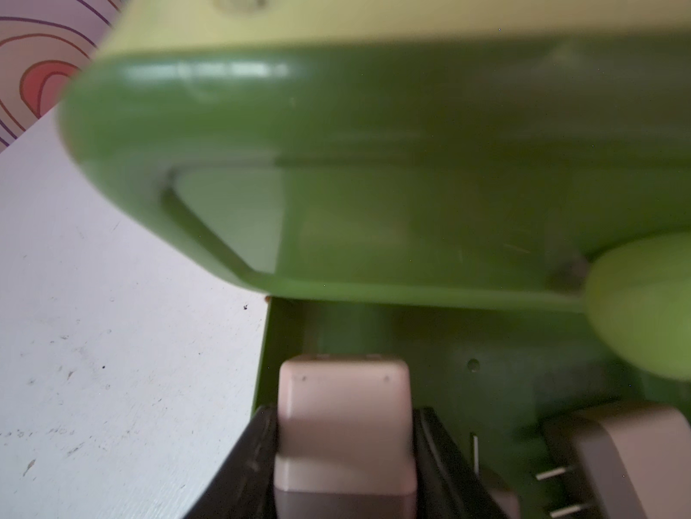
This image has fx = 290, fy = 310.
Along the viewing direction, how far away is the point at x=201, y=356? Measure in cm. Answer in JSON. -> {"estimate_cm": 24.4}
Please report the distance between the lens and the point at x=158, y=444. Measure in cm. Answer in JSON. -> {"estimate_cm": 22.2}
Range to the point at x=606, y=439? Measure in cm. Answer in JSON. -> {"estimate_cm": 10.8}
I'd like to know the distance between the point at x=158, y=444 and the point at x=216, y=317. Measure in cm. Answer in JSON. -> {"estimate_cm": 9.4}
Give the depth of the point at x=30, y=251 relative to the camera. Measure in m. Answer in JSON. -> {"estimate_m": 0.306}
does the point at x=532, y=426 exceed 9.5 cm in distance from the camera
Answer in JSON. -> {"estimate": true}
